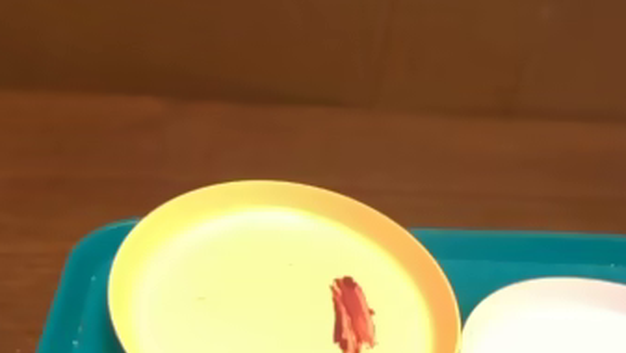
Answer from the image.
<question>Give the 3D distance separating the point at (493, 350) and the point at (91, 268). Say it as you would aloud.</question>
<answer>nine inches</answer>
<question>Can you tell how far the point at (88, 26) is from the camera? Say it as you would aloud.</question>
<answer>twenty-two inches</answer>
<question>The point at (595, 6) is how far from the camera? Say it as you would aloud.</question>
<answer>twenty-four inches</answer>
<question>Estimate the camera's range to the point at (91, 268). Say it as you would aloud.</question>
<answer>thirteen inches</answer>
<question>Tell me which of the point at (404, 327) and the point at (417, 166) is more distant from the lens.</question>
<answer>the point at (417, 166)</answer>
